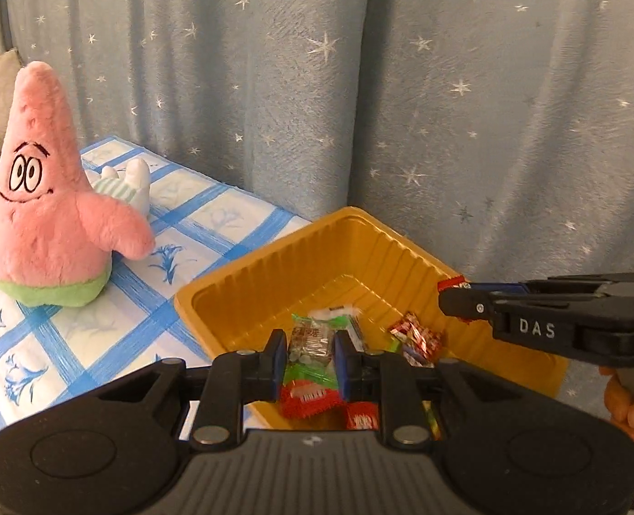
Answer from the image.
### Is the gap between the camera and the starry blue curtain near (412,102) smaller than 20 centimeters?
no

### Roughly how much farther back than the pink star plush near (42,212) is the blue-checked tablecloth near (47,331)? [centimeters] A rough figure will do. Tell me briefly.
Roughly 5 centimeters farther from the camera.

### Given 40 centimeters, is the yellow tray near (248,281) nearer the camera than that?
yes

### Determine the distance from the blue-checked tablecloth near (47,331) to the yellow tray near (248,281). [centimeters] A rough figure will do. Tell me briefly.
23 centimeters or so.

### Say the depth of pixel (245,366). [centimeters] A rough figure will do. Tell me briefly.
It's about 10 centimeters away.

